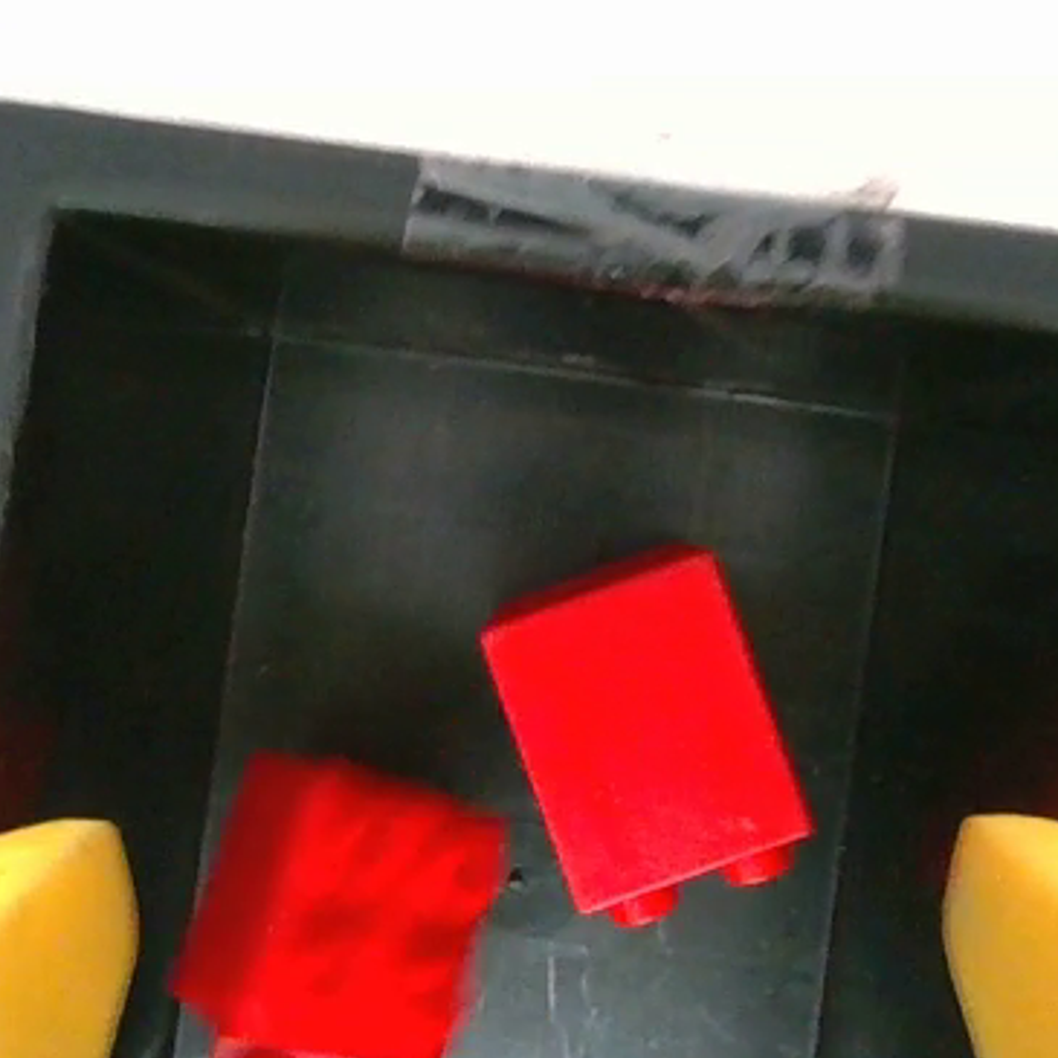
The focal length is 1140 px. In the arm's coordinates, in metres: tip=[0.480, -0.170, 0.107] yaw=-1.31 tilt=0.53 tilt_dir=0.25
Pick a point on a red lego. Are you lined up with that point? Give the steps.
Red lego: at (650, 749)
Spot straight below the gripper: (534, 757)
Offset right in the image ≈ 0.015 m
Offset up in the image ≈ 0.001 m
Image right, in the arm's axes = (cos(yaw), sin(yaw)) = (cos(-1.31), sin(-1.31)) = (0.258, -0.966)
Image up, in the arm's axes = (-sin(yaw), cos(yaw)) = (0.966, 0.258)
Move = offset right * image right + offset up * image up = 0.015 * (0.258, -0.966) + 0.001 * (0.966, 0.258) = (0.005, -0.014) m
New position = tip + move = (0.480, -0.170) + (0.005, -0.014) = (0.485, -0.184) m
Length of the move = sqrt(0.005^2 + (-0.014)^2) = 0.015 m
Lined up (within 0.02 m)? 0.015 < 0.02, so yes
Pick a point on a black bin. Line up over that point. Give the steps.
Black bin: at (276, 404)
Spot straight below the gripper: (534, 757)
Offset right in the image ≈ -0.040 m
Offset up in the image ≈ 0.049 m
Image right, in the arm's axes = (cos(yaw), sin(yaw)) = (cos(-1.31), sin(-1.31)) = (0.258, -0.966)
Image up, in the arm's axes = (-sin(yaw), cos(yaw)) = (0.966, 0.258)
Move = offset right * image right + offset up * image up = -0.040 * (0.258, -0.966) + 0.049 * (0.966, 0.258) = (0.037, 0.051) m
New position = tip + move = (0.480, -0.170) + (0.037, 0.051) = (0.517, -0.119) m
Length of the move = sqrt(0.037^2 + 0.051^2) = 0.063 m
Lined up before moving (within 0.02 m)? 0.063 >= 0.02, so no
